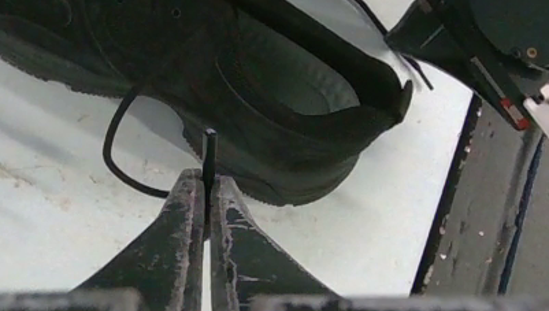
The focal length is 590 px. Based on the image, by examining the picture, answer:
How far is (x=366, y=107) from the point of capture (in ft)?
0.973

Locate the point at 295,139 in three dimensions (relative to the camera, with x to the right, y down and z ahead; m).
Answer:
(0.009, -0.009, 0.299)

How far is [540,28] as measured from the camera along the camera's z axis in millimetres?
271

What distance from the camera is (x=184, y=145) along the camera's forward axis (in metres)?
0.364

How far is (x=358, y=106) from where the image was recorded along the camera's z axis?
29.6 cm

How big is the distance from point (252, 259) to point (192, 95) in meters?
0.213

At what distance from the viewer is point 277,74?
0.980 ft

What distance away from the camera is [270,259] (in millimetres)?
92

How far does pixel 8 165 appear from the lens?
1.045ft

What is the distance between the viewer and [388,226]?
0.413 m

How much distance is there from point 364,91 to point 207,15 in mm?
91

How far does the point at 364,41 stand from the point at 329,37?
12.9 centimetres

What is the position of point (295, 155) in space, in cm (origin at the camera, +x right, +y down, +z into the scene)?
(1.0, 0.0, 31.1)

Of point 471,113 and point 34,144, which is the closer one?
point 34,144

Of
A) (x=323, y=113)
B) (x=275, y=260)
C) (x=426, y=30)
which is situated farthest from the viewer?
(x=426, y=30)

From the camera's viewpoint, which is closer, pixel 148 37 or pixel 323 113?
pixel 148 37

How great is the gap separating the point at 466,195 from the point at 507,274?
0.203ft

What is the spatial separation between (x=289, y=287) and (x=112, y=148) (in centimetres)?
28.3

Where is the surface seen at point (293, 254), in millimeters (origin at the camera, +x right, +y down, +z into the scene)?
(11, 62, 380)

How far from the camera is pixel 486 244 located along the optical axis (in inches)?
17.33

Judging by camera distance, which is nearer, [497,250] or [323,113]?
[323,113]

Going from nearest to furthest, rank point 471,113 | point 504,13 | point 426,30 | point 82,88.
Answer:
point 504,13 < point 82,88 < point 426,30 < point 471,113

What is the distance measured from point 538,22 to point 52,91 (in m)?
0.258
